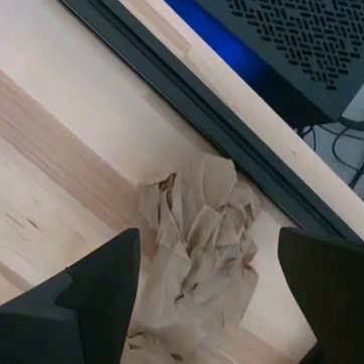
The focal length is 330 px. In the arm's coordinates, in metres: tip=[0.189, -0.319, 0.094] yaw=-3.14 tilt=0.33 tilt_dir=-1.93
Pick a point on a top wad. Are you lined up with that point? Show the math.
Top wad: pixel (197, 237)
Where the gripper would land: (183, 211)
Error right in the image ≈ 0.008 m
Error up in the image ≈ -0.014 m
Image right, in the arm's axes = (cos(yaw), sin(yaw)) = (cos(-3.14), sin(-3.14)) = (-1.000, -0.002)
Image up, in the arm's axes = (-sin(yaw), cos(yaw)) = (0.002, -1.000)
Move = error right * image right + error up * image up = 0.008 * (-1.000, -0.002) + (-0.014) * (0.002, -1.000) = (-0.008, 0.014) m
Goal = tip + move = (0.189, -0.319) + (-0.008, 0.014) = (0.181, -0.305) m
Length of the move = sqrt((-0.008)^2 + 0.014^2) = 0.016 m
Lined up (within 0.02 m)? 0.016 < 0.02, so yes
